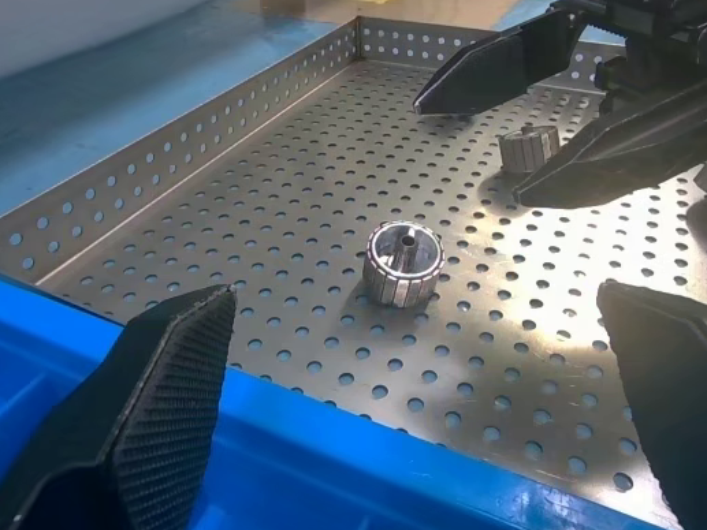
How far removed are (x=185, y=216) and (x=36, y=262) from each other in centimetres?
8.2

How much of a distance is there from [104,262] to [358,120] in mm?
219

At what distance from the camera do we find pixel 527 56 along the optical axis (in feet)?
0.713

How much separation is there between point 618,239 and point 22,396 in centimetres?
27.3

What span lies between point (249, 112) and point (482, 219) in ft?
0.639

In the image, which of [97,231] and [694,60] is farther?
[97,231]

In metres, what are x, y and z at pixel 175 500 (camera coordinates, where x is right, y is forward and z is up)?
(-0.024, 0.074, -0.032)

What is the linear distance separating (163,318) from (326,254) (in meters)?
0.201

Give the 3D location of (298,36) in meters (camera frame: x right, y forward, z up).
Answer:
(-0.060, 0.585, 0.252)

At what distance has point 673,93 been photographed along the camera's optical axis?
0.164m

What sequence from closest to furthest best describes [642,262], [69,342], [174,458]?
1. [174,458]
2. [69,342]
3. [642,262]

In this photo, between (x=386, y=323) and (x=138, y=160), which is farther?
(x=138, y=160)

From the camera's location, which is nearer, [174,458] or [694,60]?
[174,458]

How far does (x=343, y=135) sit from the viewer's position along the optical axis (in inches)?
15.58

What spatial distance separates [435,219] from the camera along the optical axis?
0.304 metres

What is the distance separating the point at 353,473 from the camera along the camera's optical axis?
127 millimetres

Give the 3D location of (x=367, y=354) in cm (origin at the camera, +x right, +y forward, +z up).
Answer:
(0.6, 22.9, -3.8)

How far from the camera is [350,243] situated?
0.288 metres

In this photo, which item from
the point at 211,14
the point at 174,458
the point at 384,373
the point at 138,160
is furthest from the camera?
the point at 211,14

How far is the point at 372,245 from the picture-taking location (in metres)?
0.245

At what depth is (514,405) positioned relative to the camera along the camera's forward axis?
202mm

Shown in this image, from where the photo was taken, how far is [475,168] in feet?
1.140

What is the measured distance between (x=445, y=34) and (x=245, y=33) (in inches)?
9.58
